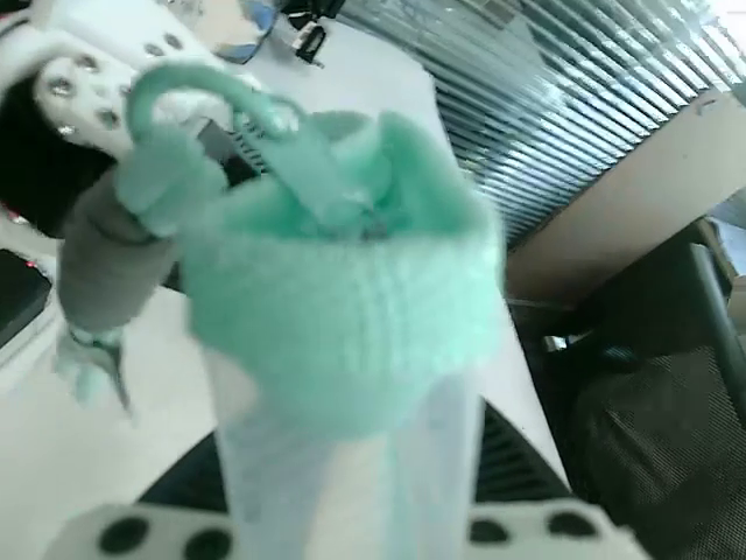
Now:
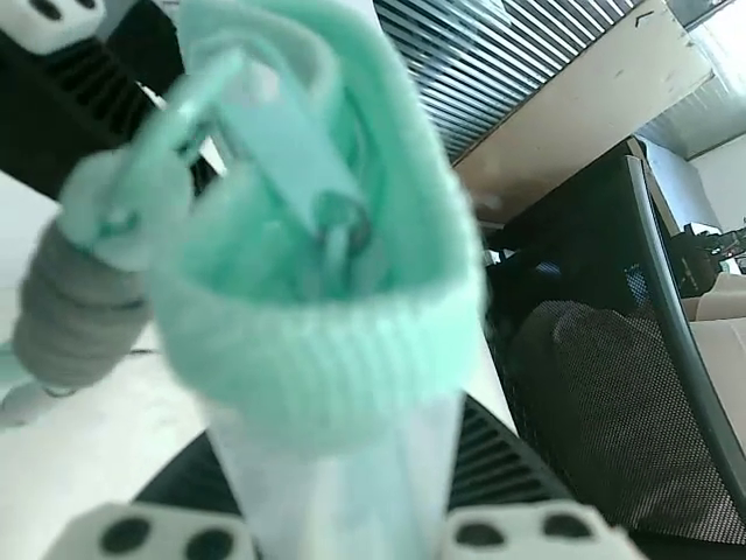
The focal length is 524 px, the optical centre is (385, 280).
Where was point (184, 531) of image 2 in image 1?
on the gripper
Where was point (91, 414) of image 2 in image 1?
hidden
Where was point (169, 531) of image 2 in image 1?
on the gripper
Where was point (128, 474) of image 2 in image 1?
hidden
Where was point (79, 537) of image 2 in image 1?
on the gripper
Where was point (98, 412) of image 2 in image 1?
hidden
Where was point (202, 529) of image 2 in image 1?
on the gripper
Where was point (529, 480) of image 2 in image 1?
on the gripper
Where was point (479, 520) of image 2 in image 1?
on the gripper
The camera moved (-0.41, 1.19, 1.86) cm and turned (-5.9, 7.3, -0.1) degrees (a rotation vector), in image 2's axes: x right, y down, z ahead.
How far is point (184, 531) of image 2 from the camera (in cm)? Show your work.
Same point in image 1: it moves with the camera, so can't triangulate
Depth by eye: about 7.4 cm
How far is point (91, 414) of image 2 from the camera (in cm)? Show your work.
Same point in image 1: hidden, so can't triangulate
Depth by eye: about 28.5 cm
